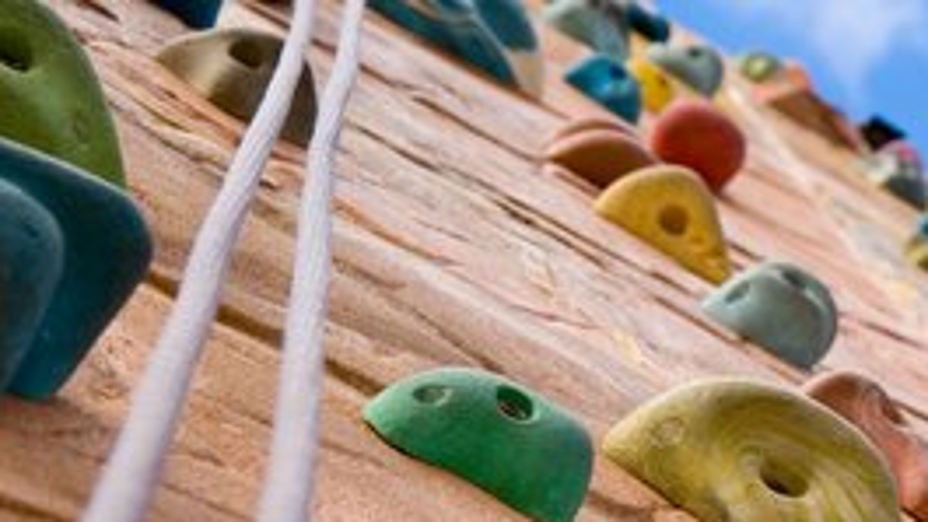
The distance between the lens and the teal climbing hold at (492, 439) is 1.33 m.
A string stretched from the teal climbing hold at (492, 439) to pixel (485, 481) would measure 0.02 m.
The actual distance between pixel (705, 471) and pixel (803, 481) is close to 0.07 m.
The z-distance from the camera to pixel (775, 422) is 1.47 m.
